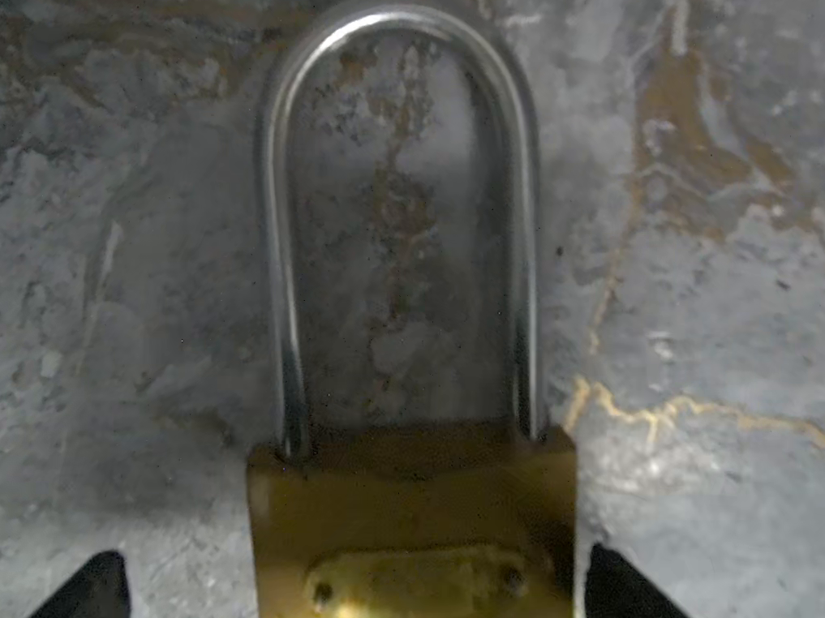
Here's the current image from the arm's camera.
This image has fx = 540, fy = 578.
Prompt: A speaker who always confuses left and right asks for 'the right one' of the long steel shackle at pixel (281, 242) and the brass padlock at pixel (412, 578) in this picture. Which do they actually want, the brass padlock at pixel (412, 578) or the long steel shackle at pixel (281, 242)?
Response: The long steel shackle.

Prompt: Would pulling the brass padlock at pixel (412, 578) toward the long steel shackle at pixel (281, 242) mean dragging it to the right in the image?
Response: No.

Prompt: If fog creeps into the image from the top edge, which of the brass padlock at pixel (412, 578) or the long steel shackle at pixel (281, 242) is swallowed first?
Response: The long steel shackle.

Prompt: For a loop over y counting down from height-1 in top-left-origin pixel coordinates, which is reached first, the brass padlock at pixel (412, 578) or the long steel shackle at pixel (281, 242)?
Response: The brass padlock.

